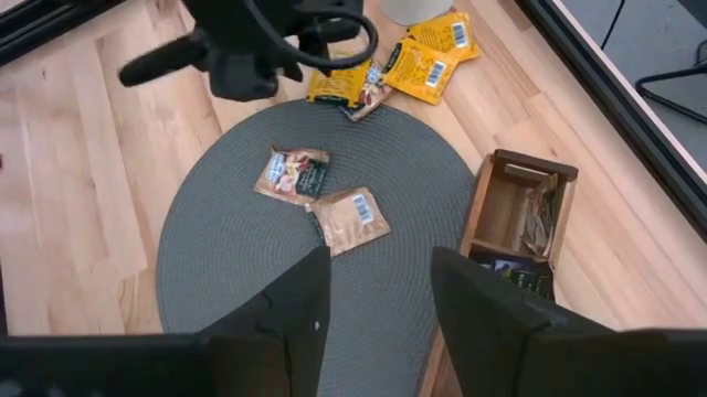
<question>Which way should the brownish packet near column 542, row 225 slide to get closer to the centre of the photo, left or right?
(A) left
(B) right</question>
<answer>(A)</answer>
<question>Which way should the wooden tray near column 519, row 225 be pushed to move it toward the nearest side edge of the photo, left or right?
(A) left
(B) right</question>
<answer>(B)</answer>
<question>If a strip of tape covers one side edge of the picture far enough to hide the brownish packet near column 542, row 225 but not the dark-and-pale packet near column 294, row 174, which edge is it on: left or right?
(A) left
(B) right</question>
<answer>(B)</answer>
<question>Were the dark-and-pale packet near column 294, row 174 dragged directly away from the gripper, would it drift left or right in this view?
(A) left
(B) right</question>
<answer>(A)</answer>
